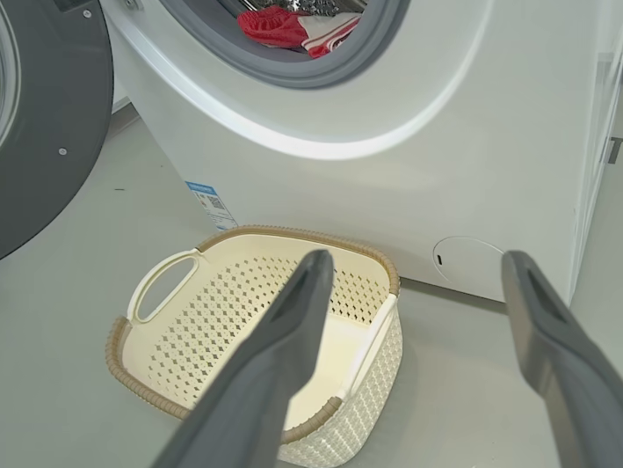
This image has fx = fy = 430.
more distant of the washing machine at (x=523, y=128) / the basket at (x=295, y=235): The basket
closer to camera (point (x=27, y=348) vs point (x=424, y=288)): Point (x=424, y=288)
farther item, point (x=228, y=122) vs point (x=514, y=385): Point (x=228, y=122)
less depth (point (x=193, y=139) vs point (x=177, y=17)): Point (x=177, y=17)
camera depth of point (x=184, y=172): 691 mm
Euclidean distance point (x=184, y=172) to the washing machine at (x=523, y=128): 503 mm
